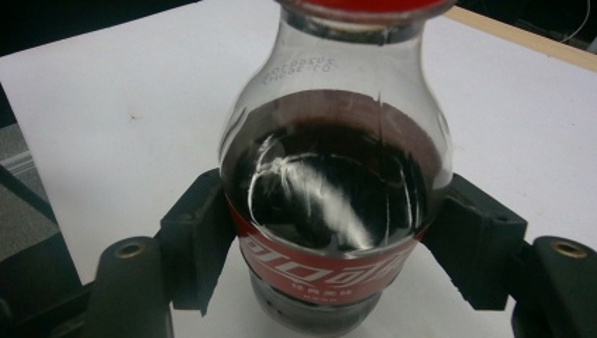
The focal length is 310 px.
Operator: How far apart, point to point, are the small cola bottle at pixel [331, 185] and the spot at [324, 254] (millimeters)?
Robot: 15 millimetres.
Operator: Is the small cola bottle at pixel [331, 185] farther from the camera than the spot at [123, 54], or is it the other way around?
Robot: The spot at [123, 54].
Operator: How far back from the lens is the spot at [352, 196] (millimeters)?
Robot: 68 millimetres.
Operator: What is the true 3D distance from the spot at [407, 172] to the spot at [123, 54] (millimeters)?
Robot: 390 millimetres.
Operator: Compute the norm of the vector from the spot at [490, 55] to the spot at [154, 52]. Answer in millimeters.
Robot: 392 millimetres.
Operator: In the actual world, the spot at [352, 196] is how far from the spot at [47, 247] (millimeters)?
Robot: 232 millimetres.
